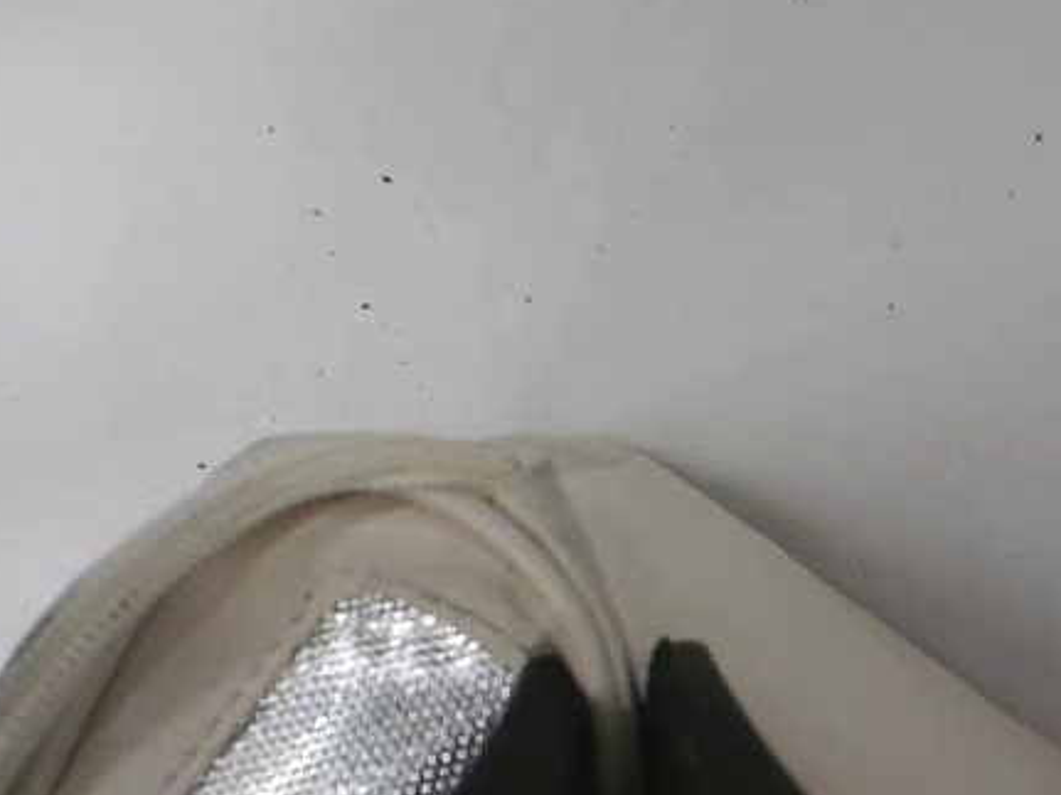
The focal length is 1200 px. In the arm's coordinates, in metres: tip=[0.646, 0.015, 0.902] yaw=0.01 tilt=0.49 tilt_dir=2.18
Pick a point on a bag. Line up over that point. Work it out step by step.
Bag: pixel (606, 791)
Going straight down, the gripper lands at: (756, 612)
Offset right in the picture ≈ 0.004 m
Offset up in the picture ≈ -0.001 m
Picture right, in the arm's axes = (cos(yaw), sin(yaw)) = (cos(0.01), sin(0.01)) = (1.000, 0.010)
Picture up, in the arm's axes = (-sin(yaw), cos(yaw)) = (-0.010, 1.000)
Move = offset right · picture right + offset up · picture up = 0.004 · (1.000, 0.010) + (-0.001) · (-0.010, 1.000) = (0.004, -0.001) m
Target = tip + move = (0.646, 0.015) + (0.004, -0.001) = (0.650, 0.014) m
Length of the move = √(0.004² + (-0.001)²) = 0.004 m
Lined up already (within 0.02 m)? 0.004 < 0.02, so yes
